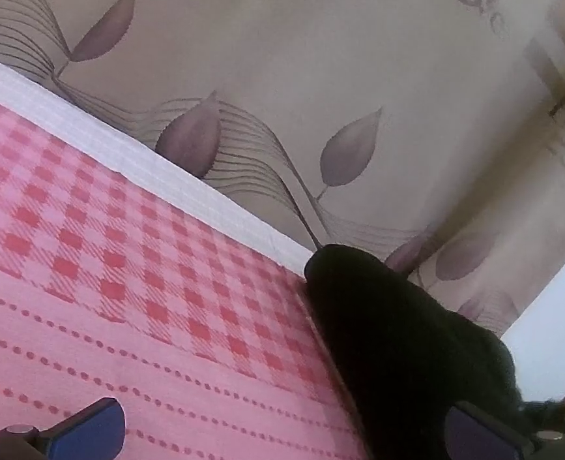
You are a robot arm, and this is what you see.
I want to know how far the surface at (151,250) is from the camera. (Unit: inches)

10.9

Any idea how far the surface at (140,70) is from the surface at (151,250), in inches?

7.0

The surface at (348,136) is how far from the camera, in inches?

18.4

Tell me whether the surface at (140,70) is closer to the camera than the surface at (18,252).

No.

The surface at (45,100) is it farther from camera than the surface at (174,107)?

No.

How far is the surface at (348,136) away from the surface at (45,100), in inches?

11.1

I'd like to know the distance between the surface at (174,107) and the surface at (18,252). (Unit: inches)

9.7

